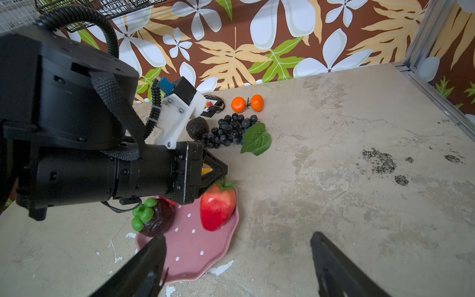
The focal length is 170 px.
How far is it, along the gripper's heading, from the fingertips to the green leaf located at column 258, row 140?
roughly 11.5 inches
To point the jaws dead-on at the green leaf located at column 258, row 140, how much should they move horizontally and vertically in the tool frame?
1.9 inches to the right, 2.7 inches down
